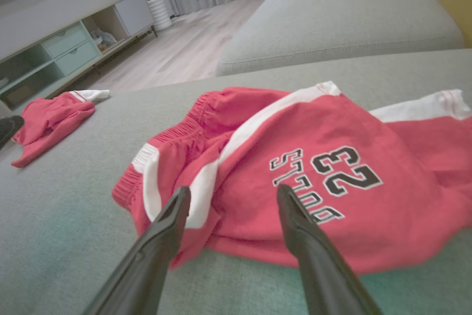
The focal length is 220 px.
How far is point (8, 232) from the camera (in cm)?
26.5
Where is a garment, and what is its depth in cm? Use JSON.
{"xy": [394, 171], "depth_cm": 13.5}
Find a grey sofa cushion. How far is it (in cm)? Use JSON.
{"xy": [299, 32], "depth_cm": 50.2}
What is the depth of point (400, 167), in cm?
13.7
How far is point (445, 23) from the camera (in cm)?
39.8
